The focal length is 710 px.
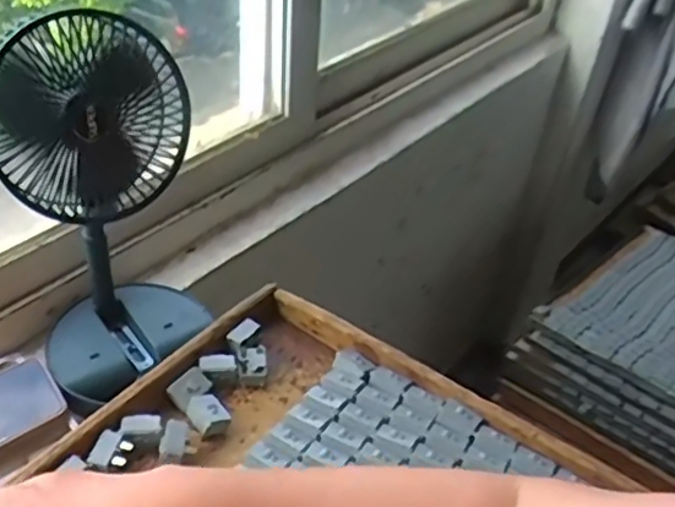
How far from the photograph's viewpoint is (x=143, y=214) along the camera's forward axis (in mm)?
781

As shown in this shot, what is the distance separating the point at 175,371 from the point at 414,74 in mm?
669

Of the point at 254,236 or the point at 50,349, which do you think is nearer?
the point at 50,349

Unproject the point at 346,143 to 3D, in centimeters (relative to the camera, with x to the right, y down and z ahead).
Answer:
(1.1, -15.0, 98.6)

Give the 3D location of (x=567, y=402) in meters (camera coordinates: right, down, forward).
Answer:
(0.421, 0.273, 1.312)

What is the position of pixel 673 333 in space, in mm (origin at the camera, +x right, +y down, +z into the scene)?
(576, 139, 1248)

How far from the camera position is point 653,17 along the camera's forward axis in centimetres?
119.8

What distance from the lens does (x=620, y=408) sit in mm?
1243

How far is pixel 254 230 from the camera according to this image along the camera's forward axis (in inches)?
34.16

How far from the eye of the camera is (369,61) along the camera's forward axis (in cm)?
100.4

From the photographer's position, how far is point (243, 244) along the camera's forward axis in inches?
33.50

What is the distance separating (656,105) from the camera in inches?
63.24

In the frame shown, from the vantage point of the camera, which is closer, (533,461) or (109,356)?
(533,461)

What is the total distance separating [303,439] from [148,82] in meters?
0.30

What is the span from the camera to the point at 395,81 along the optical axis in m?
1.04

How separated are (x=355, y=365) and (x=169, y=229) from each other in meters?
0.33

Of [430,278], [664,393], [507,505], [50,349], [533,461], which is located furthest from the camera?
[430,278]

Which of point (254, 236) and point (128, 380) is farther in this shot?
point (254, 236)

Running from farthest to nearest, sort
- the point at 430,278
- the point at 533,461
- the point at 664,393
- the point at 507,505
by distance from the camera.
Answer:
the point at 430,278 → the point at 664,393 → the point at 533,461 → the point at 507,505

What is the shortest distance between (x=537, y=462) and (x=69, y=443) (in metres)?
0.34

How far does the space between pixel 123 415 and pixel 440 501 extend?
0.25 metres

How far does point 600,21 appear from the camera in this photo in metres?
1.57

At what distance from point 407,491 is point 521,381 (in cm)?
101.7
